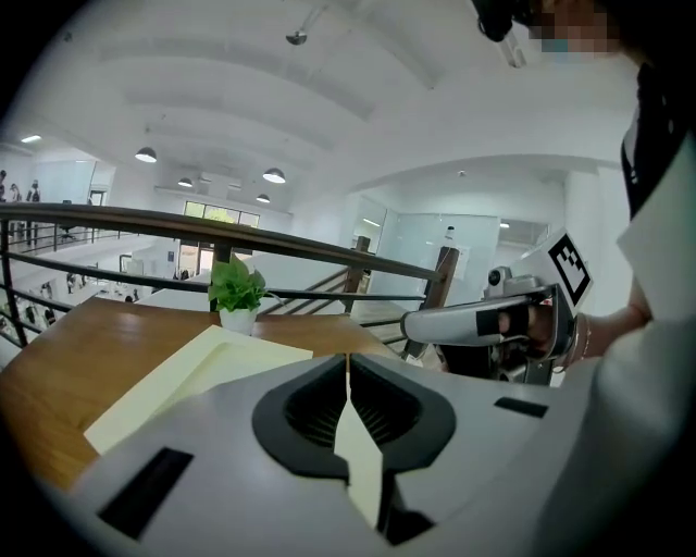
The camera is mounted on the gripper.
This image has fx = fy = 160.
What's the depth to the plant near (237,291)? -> Approx. 0.335 metres
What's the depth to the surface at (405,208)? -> Approx. 4.013 metres
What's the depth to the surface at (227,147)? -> Approx. 3.045 metres
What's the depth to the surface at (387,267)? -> Approx. 0.886 metres
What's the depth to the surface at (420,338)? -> Approx. 0.122 metres
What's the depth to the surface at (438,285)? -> Approx. 1.393 metres
